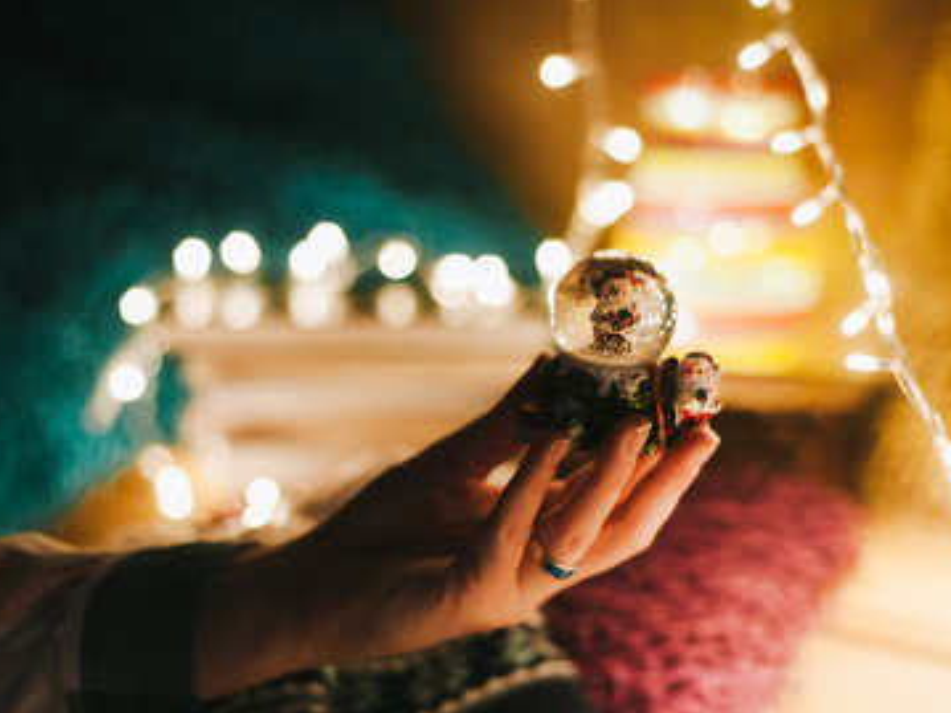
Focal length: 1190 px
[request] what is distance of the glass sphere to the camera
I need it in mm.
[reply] 427 mm.
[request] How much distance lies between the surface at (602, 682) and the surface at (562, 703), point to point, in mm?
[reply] 37 mm.
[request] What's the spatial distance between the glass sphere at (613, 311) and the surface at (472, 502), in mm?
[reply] 100 mm.
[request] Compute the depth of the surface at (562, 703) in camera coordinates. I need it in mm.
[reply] 539 mm.
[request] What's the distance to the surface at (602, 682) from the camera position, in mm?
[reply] 569 mm.
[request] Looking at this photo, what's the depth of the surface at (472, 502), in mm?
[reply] 477 mm.
